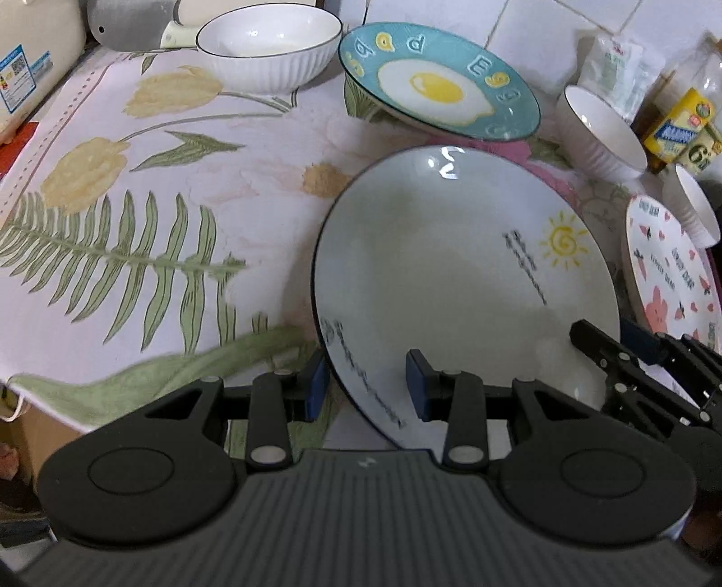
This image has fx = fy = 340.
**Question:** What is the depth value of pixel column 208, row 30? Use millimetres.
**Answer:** Looks like 201 millimetres.

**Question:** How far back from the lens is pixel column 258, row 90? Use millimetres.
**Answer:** The camera is 226 millimetres from pixel column 258, row 90.

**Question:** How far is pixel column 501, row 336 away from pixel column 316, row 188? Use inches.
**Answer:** Straight line: 5.9 inches.

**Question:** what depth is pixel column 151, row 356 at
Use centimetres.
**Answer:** 15.6 centimetres.

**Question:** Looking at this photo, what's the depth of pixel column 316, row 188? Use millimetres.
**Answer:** 216 millimetres.

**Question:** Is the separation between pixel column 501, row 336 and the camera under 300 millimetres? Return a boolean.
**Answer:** true

